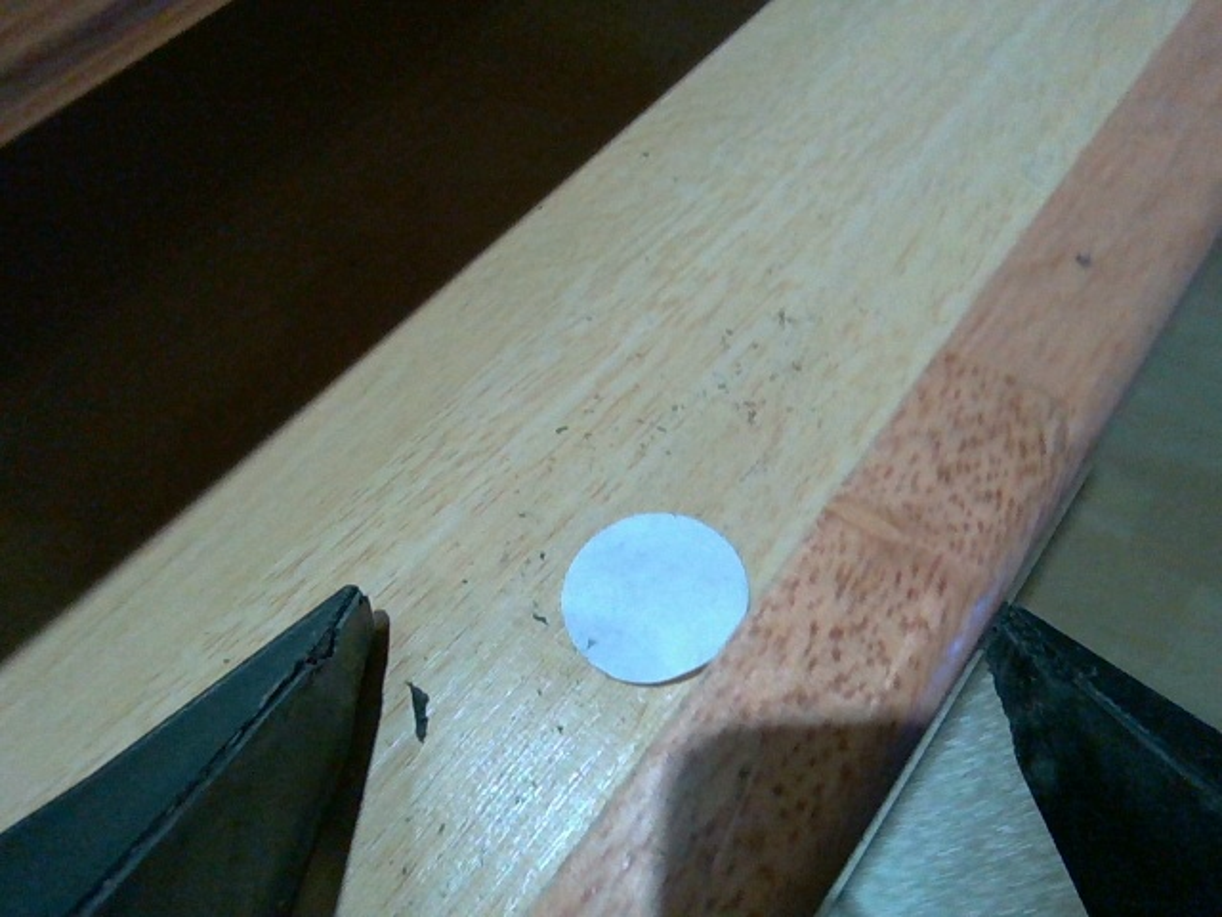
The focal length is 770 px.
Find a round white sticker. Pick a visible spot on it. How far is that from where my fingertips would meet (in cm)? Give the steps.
Where the fingertips would meet: at (677, 630), depth: about 10.2 cm
Round white sticker: at (653, 598), depth: about 10.2 cm
Ahead = object depth - fingertip depth = 10.2 - 10.2 = 0.0 cm
Right of the fingertips: about -0.3 cm
Down from the fingertips: about -0.4 cm
Distance = sqrt(ahead^2 + right^2 + down^2) = sqrt(0.0^2 + (-0.3)^2 + (-0.4)^2) = 0.5 cm
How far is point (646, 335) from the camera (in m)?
0.13
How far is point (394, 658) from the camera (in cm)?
10.4
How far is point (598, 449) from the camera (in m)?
0.12
